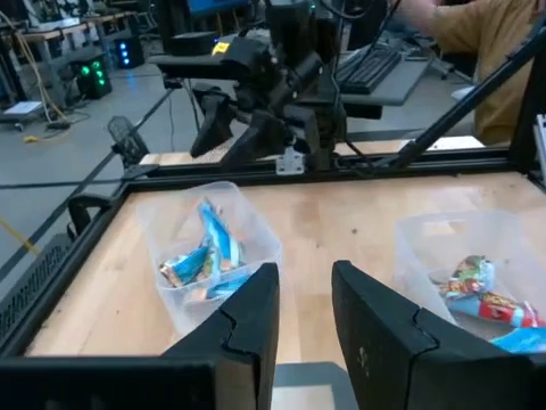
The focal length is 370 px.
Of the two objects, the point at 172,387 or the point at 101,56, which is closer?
the point at 172,387

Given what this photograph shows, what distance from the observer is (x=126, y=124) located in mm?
1978

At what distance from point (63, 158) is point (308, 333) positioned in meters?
3.222

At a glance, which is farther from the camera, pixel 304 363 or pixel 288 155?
pixel 288 155

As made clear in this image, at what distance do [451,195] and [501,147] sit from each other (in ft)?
0.662

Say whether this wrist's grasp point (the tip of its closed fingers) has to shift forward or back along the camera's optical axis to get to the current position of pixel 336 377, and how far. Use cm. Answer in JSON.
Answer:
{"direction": "forward", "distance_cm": 24.1}

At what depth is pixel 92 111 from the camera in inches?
162.47

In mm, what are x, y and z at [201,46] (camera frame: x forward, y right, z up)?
(1095, -212, 473)

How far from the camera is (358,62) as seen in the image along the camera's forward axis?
111.9cm

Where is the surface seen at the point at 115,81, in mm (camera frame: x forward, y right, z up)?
(5071, -2189, 1713)

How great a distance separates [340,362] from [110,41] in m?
5.777

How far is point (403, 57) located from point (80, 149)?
287.0 cm

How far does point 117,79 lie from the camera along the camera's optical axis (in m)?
5.107

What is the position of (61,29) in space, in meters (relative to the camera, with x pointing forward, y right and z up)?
(4.079, -2.370, 1.974)

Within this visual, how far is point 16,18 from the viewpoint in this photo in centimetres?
369.5

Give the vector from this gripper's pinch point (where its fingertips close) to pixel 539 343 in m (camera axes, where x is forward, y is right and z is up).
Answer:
(0.224, 0.234, -0.106)

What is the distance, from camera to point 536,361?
1.41 inches

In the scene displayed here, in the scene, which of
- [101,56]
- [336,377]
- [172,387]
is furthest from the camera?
[101,56]

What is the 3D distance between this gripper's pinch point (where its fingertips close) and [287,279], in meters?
0.369

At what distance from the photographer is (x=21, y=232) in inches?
83.52

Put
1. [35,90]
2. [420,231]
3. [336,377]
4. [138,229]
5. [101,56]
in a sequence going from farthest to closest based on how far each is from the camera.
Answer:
[101,56]
[35,90]
[138,229]
[420,231]
[336,377]

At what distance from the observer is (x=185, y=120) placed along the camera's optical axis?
356.4cm

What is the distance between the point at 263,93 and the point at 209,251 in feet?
0.685

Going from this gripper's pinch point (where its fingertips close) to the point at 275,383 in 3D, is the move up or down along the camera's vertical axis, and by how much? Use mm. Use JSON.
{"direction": "down", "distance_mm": 150}

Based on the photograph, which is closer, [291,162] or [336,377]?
[336,377]

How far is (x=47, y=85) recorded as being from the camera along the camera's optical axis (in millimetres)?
4170

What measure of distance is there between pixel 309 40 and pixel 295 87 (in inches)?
2.27
